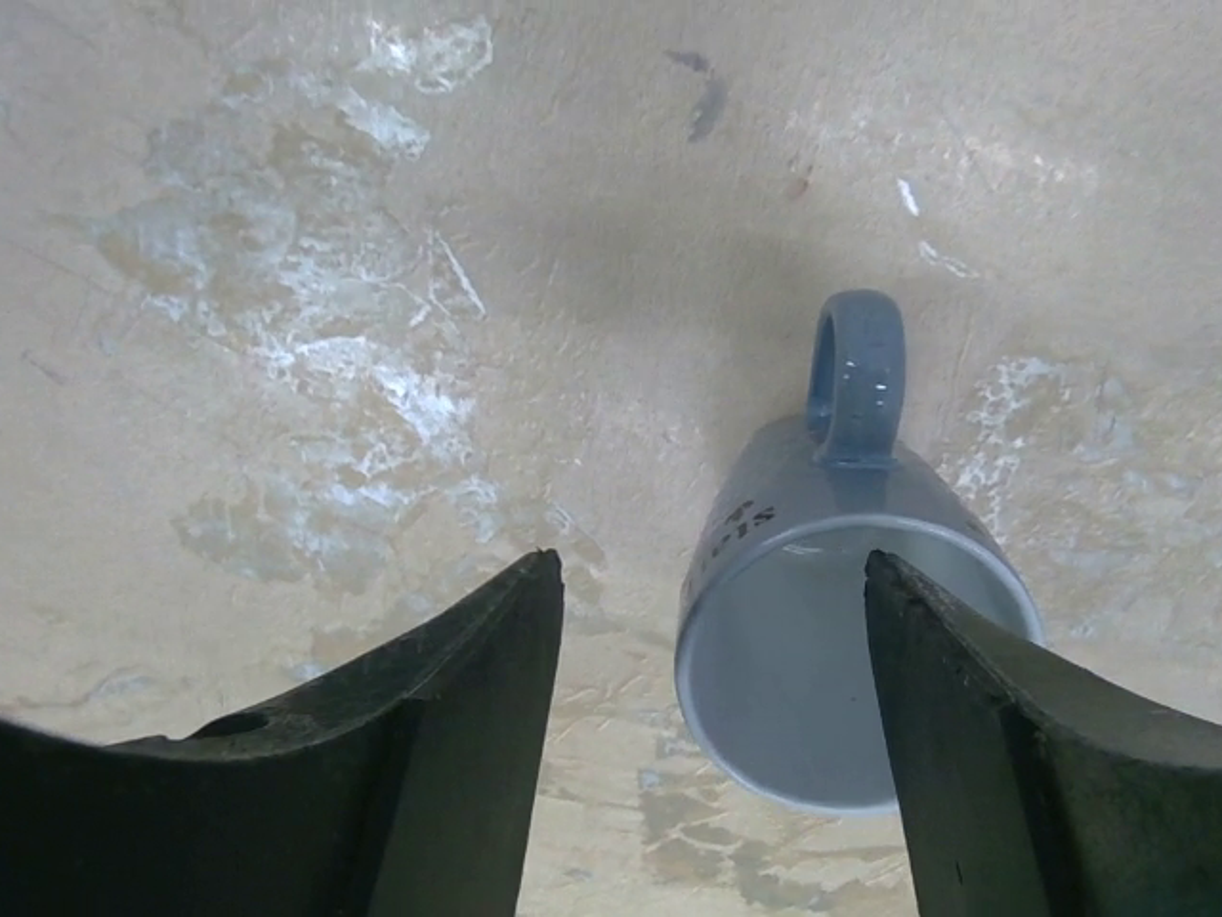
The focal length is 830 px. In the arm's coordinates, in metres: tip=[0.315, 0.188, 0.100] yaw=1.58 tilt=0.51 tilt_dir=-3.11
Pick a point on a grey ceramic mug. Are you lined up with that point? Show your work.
Grey ceramic mug: pixel (831, 495)
Spot straight below the gripper: (709, 614)
Offset right in the image ≈ 0.022 m
Offset up in the image ≈ 0.020 m
Image right, in the arm's axes = (cos(yaw), sin(yaw)) = (cos(1.58), sin(1.58)) = (-0.009, 1.000)
Image up, in the arm's axes = (-sin(yaw), cos(yaw)) = (-1.000, -0.009)
Move = offset right · image right + offset up · image up = 0.022 · (-0.009, 1.000) + 0.020 · (-1.000, -0.009) = (-0.020, 0.022) m
New position = tip + move = (0.315, 0.188) + (-0.020, 0.022) = (0.295, 0.210) m
Distance to move = √((-0.020)² + 0.022²) = 0.030 m
Lined up (within 0.02 m)? 0.030 ≥ 0.02, so no
